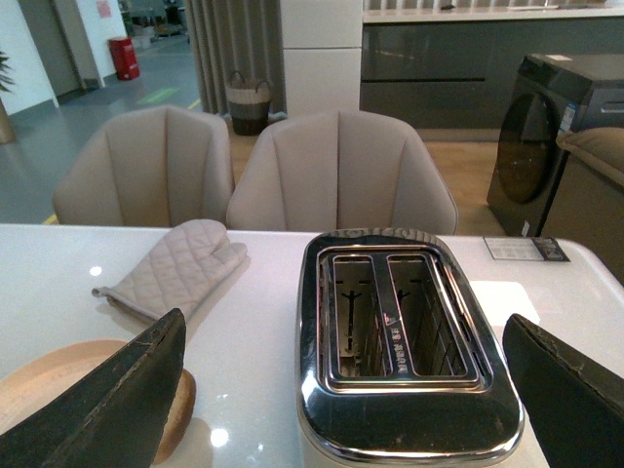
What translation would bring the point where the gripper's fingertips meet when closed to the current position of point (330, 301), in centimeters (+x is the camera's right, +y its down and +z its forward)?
(0.8, 3.1, 23.1)

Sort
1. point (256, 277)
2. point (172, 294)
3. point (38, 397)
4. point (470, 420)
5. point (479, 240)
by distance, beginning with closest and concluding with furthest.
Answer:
point (470, 420) < point (38, 397) < point (172, 294) < point (256, 277) < point (479, 240)

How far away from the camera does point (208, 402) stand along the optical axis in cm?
46.4

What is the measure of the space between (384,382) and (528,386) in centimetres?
18.5

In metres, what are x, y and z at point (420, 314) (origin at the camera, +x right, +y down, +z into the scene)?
(0.116, 0.081, 0.413)

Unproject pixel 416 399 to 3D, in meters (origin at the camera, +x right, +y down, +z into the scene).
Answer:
(0.068, 0.104, 0.251)

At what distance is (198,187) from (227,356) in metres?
0.54

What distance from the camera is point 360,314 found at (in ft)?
1.40

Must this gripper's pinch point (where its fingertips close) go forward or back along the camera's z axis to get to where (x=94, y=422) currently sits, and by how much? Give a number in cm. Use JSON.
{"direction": "back", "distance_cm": 3.6}

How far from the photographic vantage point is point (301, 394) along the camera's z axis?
0.26 metres

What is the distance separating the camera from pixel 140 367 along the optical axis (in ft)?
0.25

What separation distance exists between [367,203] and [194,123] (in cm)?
45.8

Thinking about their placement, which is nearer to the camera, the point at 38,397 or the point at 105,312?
the point at 38,397

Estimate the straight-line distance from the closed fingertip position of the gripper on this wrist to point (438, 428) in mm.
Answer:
177

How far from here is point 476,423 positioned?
236mm

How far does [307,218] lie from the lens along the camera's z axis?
0.92 meters

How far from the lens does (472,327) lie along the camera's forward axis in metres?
0.31

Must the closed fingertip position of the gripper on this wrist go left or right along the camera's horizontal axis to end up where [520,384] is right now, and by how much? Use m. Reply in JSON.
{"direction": "right", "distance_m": 0.042}

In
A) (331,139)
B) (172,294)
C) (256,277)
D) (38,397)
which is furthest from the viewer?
(331,139)

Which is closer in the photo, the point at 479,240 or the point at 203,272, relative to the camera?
the point at 203,272

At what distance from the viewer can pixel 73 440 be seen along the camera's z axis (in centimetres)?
6.0

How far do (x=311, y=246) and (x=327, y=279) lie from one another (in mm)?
56

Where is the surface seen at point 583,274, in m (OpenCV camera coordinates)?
(0.465, 0.062, 0.659)

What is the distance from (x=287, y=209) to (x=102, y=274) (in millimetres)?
406

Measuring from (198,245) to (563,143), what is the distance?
1525 mm

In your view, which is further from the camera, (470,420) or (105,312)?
(105,312)

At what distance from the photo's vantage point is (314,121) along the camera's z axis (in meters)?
0.89
